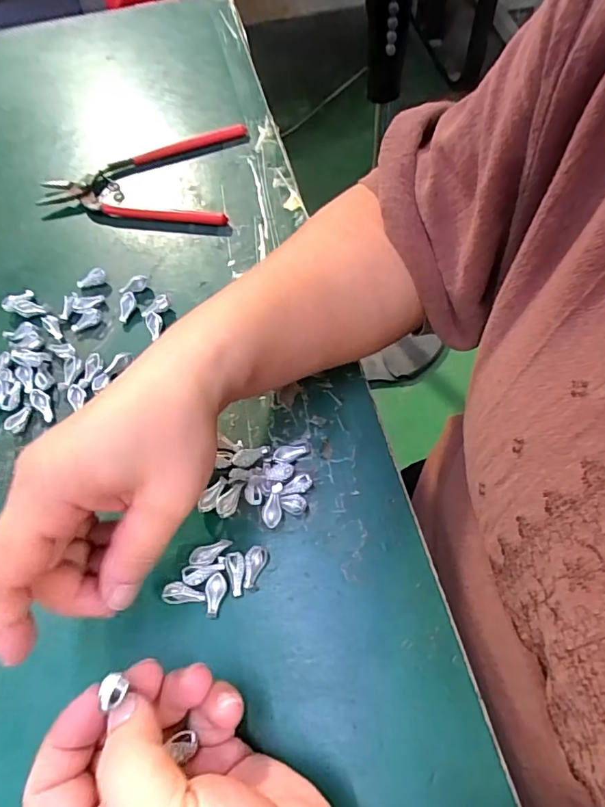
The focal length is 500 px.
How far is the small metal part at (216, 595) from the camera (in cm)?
25.1
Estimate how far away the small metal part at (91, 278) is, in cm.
34.8
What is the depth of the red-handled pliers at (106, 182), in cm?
40.8
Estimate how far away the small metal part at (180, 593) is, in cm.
25.1
